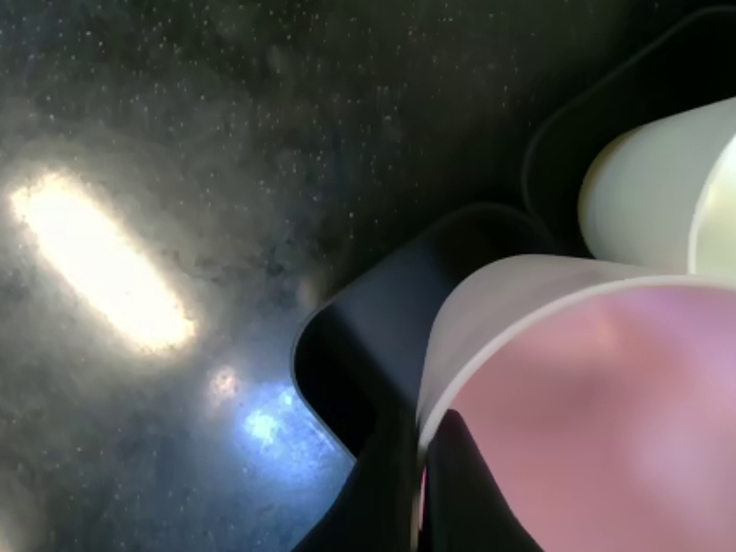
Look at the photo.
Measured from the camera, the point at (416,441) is eight centimetres away.
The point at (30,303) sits twenty centimetres from the camera.
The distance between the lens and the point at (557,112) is twenty-two centimetres.
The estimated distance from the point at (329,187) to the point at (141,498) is fourteen centimetres.
